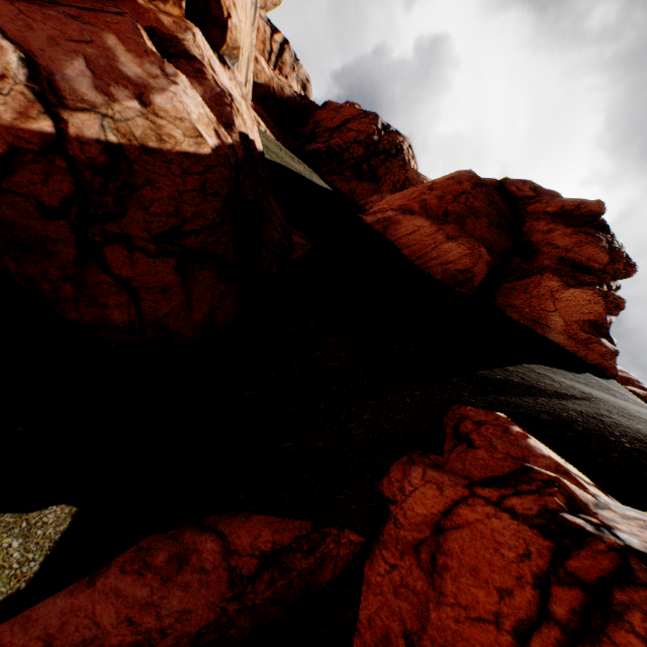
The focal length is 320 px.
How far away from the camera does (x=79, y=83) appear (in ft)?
18.4

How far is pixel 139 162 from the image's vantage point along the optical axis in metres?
6.16

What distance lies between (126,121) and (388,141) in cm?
3229

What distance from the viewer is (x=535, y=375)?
26.5 ft

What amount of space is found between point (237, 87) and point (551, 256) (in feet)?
51.5

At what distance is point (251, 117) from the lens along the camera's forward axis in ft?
48.0

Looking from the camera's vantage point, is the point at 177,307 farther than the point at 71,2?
No

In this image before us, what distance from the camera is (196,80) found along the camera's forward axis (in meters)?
8.75

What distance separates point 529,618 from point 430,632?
3.14 ft

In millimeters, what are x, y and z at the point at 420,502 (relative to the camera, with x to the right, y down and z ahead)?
(1270, 2360, 4254)

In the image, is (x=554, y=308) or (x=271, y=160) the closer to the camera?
(x=554, y=308)

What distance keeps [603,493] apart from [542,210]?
49.3 feet

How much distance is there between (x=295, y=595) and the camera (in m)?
3.84

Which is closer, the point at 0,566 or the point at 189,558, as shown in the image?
the point at 0,566

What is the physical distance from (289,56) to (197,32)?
56.6 metres

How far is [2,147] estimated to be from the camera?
4.76 m

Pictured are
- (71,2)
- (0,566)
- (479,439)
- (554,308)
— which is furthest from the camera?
(554,308)

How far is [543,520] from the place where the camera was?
11.9 ft

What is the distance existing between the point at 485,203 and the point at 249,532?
55.7 ft

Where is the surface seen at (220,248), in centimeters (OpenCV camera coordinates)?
(-249, -183, 784)

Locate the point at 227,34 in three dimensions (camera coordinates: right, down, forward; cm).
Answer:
(-374, -1131, 1268)

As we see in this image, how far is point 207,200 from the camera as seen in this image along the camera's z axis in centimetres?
729

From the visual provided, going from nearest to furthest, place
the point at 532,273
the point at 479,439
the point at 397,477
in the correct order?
the point at 397,477 → the point at 479,439 → the point at 532,273
